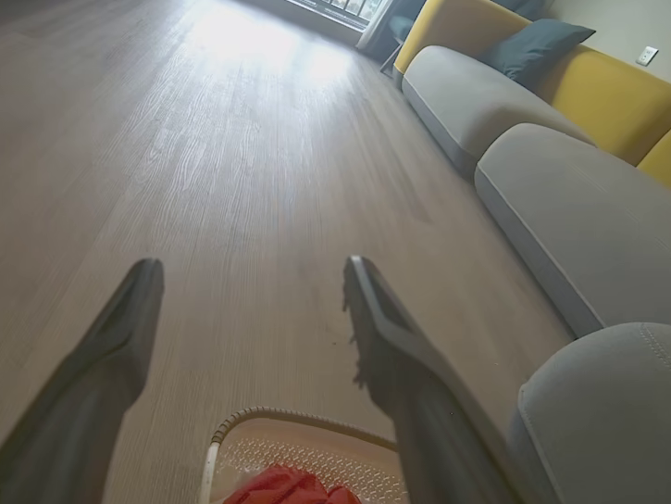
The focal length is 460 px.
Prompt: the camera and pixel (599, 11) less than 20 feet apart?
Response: Yes.

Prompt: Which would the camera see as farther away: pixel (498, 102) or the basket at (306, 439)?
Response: pixel (498, 102)

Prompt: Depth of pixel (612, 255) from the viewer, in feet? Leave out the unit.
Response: 4.0

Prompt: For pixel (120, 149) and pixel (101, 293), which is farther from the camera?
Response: pixel (120, 149)

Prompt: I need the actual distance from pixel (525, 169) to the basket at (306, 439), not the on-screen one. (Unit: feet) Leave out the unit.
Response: 4.4

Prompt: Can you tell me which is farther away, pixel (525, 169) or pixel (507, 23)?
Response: pixel (507, 23)

